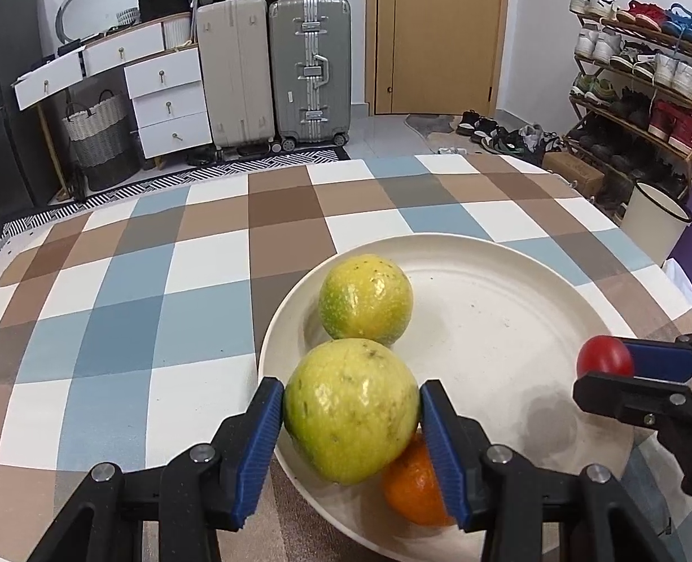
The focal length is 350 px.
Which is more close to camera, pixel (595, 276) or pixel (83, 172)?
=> pixel (595, 276)
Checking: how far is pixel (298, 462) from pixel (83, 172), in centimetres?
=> 185.0
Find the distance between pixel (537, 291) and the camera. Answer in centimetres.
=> 20.6
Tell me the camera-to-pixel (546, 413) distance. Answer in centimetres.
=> 15.3
